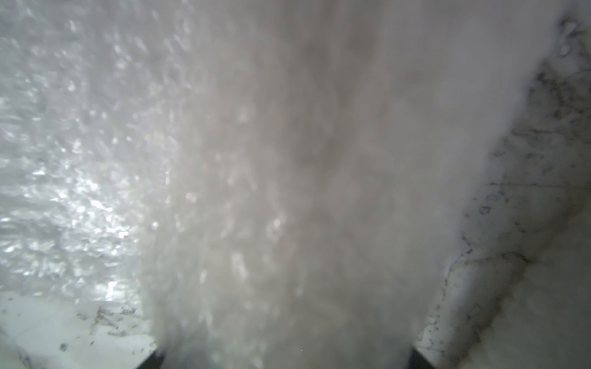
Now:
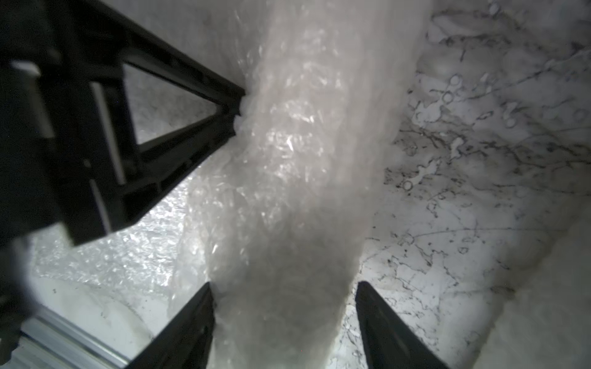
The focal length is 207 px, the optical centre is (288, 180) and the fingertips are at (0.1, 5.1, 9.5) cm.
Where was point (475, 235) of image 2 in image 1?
[500, 191]
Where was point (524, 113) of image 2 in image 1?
[579, 39]
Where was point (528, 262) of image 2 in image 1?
[544, 224]
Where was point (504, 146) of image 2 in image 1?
[552, 81]
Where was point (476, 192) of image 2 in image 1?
[512, 138]
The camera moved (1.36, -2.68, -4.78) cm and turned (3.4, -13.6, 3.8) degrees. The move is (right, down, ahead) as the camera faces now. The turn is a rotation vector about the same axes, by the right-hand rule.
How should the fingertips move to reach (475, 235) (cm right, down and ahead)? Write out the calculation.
Same point in image 1: (500, 191)
Lens distortion: small
With the camera's turn undone = (500, 191) rotated by (-3.4, 13.6, -3.8) degrees = (639, 188)
Parallax in x = 639 - 475 = 164 px
Pixels from centre = 639 - 288 = 351 px
Depth = (focal length · move right - pixels from centre · move ahead) / parallax = (207 · 1.36 - 351 · (-4.78)) / 164 = (281.52 - (-1677.78)) / 164 = 1959.3 / 164 = 11.9 cm
Right of the camera ≈ 10.7 cm
Down from the camera ≈ 3.0 cm
From the fingertips = (right, down, depth) - fingertips = (10.7, 3.0, 11.9) - (0.1, 5.1, 9.5) = (10.6, -2.1, 2.4) cm
Would the fingertips close on that exact spot? no
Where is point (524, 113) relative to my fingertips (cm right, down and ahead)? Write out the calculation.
Same point in image 1: (579, 39)
Lens distortion: small
With the camera's turn undone = (579, 39) rotated by (-3.4, 13.6, -3.8) degrees = (757, -39)
Parallax in x = 757 - 524 = 233 px
Pixels from centre = 757 - 288 = 469 px
Depth = (focal length · move right - pixels from centre · move ahead) / parallax = (207 · 1.36 - 469 · (-4.78)) / 233 = (281.52 - (-2241.82)) / 233 = 2523.34 / 233 = 10.8 cm
Right of the camera ≈ 12.3 cm
Down from the camera ≈ -3.3 cm
From the fingertips = (right, down, depth) - fingertips = (12.3, -3.3, 10.8) - (0.1, 5.1, 9.5) = (12.2, -8.4, 1.3) cm
Would the fingertips close on that exact spot? no
